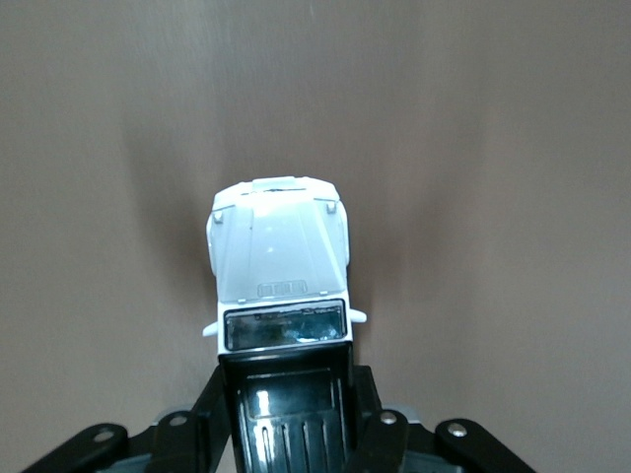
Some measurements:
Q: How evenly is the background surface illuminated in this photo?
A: The background is unevenly lit, with soft shadows and brighter patches around the centre.
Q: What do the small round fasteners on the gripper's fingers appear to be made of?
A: Metal
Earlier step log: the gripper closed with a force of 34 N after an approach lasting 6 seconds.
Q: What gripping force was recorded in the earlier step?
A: 34 N
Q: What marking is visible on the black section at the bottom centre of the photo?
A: Parallel lengthwise ridges
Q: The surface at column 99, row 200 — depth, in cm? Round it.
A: Around 15 centimeters
